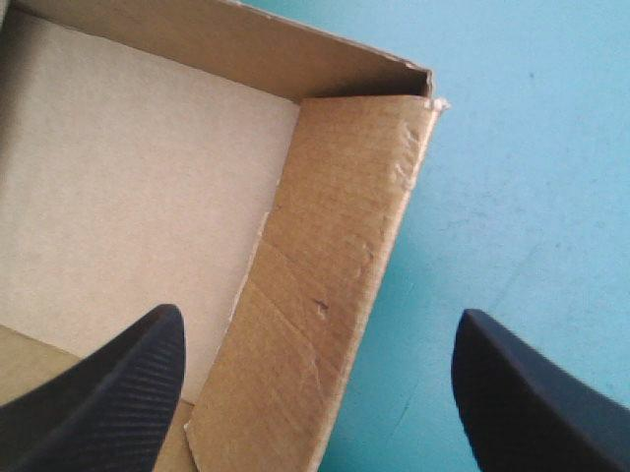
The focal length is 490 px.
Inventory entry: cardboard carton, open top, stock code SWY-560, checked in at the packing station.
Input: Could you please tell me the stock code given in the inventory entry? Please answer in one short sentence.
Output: The stock code is SWY-560.
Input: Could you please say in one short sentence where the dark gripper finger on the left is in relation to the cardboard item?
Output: The left gripper finger is over the open cardboard box.
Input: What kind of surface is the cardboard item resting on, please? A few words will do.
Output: A plain blue-teal surface
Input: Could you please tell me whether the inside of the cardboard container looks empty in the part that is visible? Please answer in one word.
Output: Yes
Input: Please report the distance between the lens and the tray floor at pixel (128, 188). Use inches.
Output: 10.7
